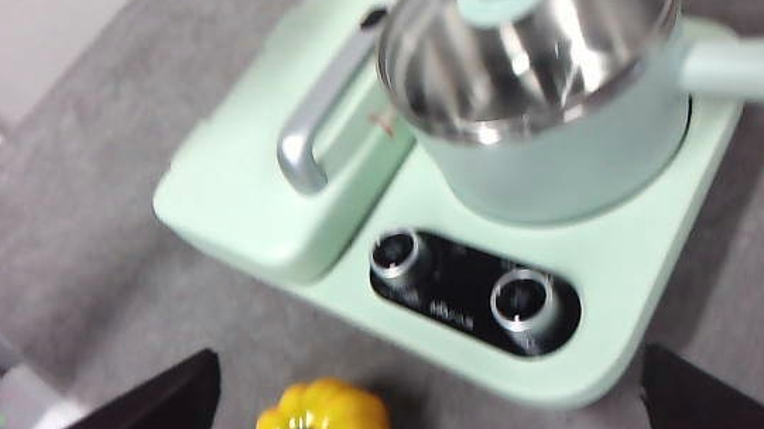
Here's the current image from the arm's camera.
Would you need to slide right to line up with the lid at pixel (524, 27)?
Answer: yep
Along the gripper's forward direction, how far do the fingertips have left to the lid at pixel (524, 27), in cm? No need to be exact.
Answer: about 22 centimetres
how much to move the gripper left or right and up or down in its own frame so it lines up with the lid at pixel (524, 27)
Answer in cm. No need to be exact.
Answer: 5 centimetres to the right, then 5 centimetres up
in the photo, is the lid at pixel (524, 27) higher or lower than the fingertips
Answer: higher
